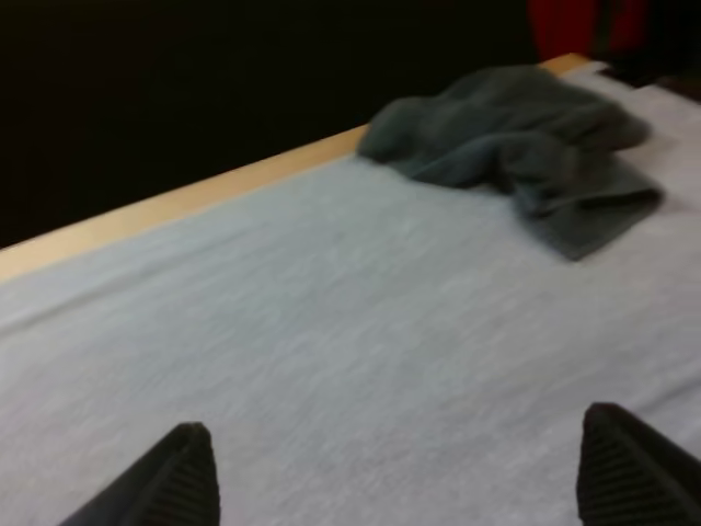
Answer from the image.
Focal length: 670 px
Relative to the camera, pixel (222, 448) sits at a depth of 41.8 cm.
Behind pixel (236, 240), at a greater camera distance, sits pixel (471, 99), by 14.9 cm.
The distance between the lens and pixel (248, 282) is 53.1 cm.
